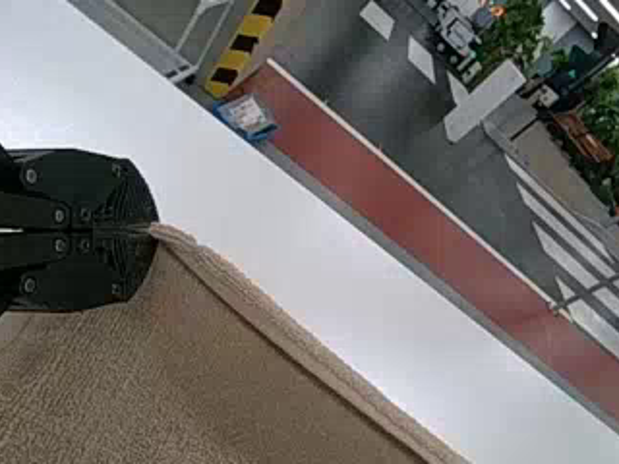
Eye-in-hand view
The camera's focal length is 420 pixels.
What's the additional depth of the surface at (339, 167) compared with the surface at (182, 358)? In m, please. 2.23
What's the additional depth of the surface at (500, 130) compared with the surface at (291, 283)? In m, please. 5.88
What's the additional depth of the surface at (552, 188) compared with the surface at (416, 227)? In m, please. 3.86
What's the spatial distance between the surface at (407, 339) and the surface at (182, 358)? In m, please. 0.23
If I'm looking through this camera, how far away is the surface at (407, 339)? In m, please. 0.40
